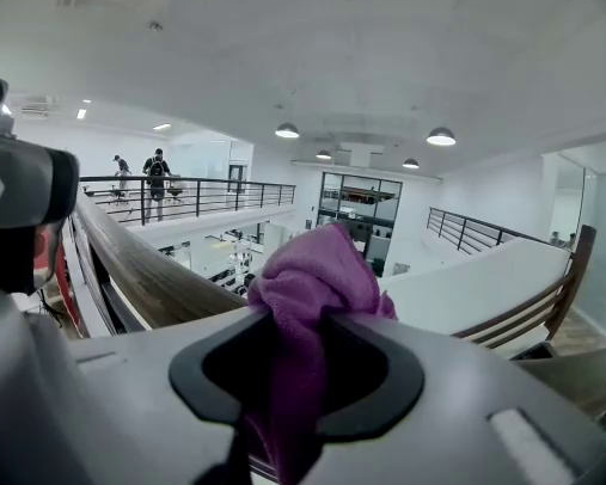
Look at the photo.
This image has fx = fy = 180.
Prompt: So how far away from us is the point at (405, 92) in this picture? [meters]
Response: 2.73 meters from the camera.

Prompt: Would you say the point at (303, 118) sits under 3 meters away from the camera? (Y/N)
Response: N

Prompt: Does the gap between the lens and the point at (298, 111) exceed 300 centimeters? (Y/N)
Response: Y

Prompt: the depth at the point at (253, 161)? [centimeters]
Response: About 526 centimeters from the camera.

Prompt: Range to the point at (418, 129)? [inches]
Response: About 158 inches.

